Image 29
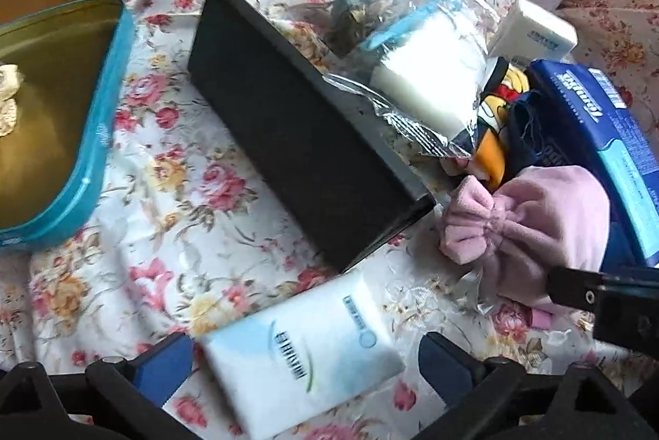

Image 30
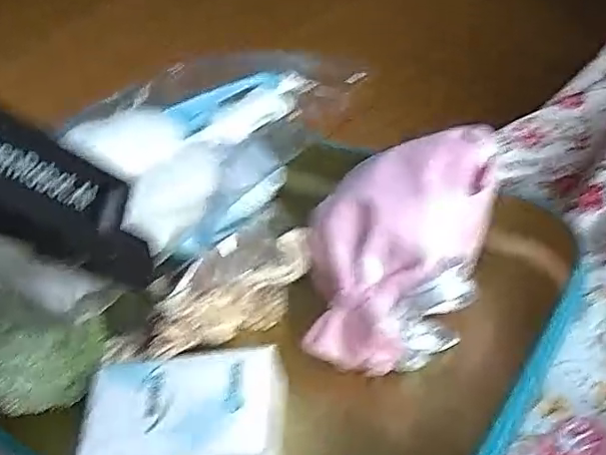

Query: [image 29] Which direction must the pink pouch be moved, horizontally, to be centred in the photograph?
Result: left
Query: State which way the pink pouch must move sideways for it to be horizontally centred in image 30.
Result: left
